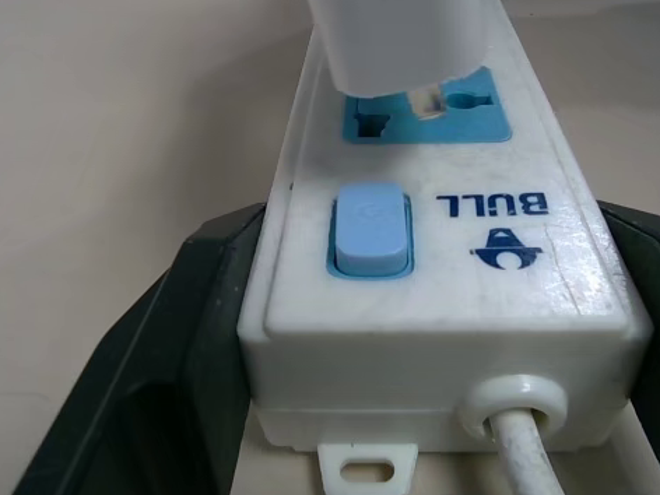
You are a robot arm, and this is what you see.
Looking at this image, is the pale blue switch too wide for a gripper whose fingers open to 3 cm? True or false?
False
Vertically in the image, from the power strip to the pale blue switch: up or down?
Up
